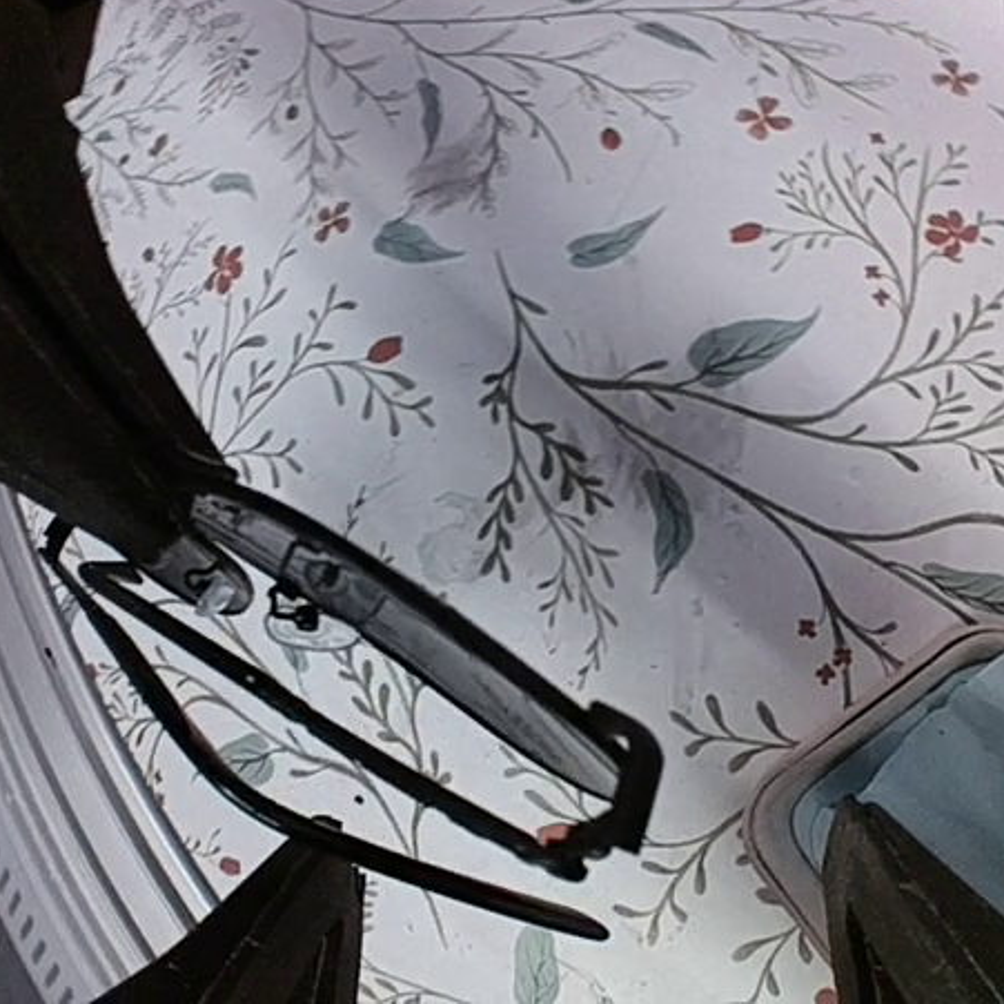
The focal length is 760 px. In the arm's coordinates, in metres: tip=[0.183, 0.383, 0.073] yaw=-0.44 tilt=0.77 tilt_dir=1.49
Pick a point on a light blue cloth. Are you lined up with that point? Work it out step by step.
Light blue cloth: pixel (976, 769)
Where the gripper would land if lowered vertically: (687, 782)
Offset right in the image ~ 0.060 m
Offset up in the image ~ 0.001 m
Image right, in the arm's axes = (cos(yaw), sin(yaw)) = (cos(-0.44), sin(-0.44)) = (0.905, -0.426)
Image up, in the arm's axes = (-sin(yaw), cos(yaw)) = (0.426, 0.905)
Move = offset right * image right + offset up * image up = 0.060 * (0.905, -0.426) + 0.001 * (0.426, 0.905) = (0.055, -0.025) m
Goal = tip + move = (0.183, 0.383) + (0.055, -0.025) = (0.238, 0.358) m
Length of the move = sqrt(0.055**2 + (-0.025)**2) = 0.060 m
Lined up (within 0.02 m)? 0.060 >= 0.02, so no
